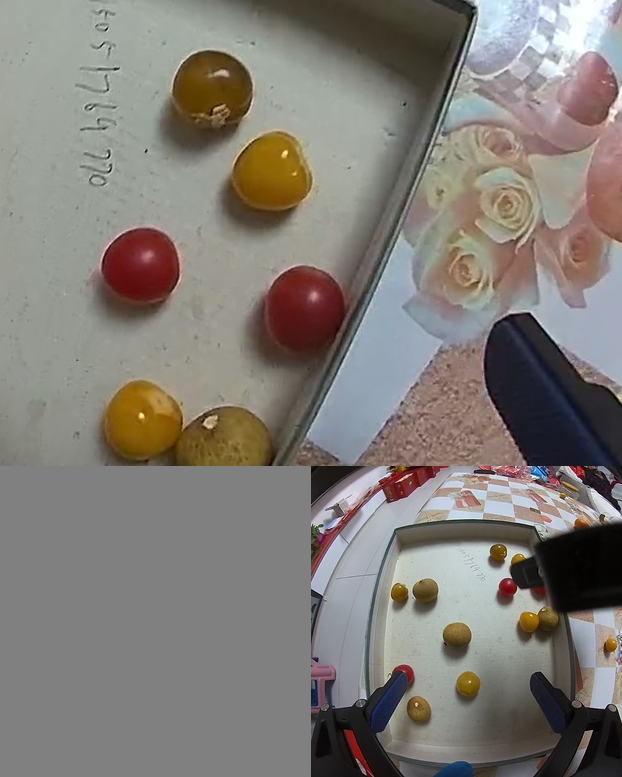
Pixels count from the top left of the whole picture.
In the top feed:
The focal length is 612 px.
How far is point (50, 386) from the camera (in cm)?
17.4
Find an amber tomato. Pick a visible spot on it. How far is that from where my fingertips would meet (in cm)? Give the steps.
Where the fingertips would meet: pixel (233, 315), depth ≈ 12.9 cm
Amber tomato: pixel (211, 88), depth ≈ 16.8 cm
Ahead = object depth − fingertip depth = 16.8 − 12.9 = 3.9 cm
Right of the fingertips ≈ -0.6 cm
Down from the fingertips ≈ -5.3 cm
Distance = √(ahead² + right² + down²) = √(3.9² + (-0.6)² + (-5.3)²) = 6.6 cm
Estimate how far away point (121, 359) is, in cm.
17.4
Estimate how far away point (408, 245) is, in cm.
17.5
